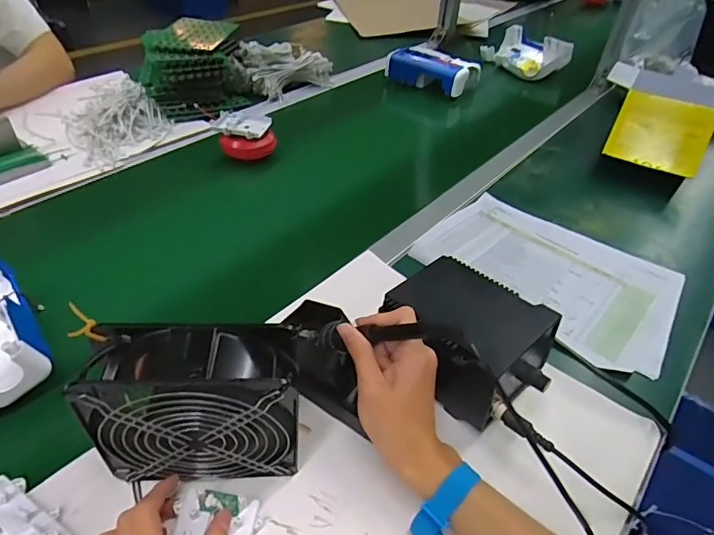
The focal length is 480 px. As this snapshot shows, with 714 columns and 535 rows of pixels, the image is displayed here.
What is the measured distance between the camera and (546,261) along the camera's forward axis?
655 millimetres

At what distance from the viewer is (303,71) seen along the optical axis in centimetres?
101.0

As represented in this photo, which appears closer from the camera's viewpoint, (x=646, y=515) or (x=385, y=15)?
(x=646, y=515)

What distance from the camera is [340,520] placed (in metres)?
0.400

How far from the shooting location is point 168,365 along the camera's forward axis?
328mm

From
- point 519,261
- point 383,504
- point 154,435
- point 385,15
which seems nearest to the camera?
point 154,435

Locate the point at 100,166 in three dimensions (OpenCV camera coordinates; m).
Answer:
(-0.395, -0.156, 0.747)

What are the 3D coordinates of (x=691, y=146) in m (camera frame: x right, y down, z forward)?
(0.553, -0.200, 0.801)

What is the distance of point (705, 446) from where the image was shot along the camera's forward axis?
98.1 cm

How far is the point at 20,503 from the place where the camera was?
0.373m

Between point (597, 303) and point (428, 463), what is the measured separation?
12.95 inches

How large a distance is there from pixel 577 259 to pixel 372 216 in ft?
1.679

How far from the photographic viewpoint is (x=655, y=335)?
0.566 meters

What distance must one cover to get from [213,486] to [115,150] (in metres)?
0.589

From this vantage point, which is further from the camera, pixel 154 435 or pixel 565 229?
pixel 565 229

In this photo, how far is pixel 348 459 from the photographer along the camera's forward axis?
1.432ft

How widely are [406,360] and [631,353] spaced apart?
0.308m

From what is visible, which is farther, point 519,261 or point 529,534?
point 519,261

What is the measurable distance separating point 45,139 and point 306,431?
0.661 meters

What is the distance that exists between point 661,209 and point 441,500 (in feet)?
2.139

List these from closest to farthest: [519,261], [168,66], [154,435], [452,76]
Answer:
[154,435]
[519,261]
[168,66]
[452,76]

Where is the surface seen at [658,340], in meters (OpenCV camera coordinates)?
(0.346, 0.084, 0.557)

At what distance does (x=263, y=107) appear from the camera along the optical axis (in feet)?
3.038
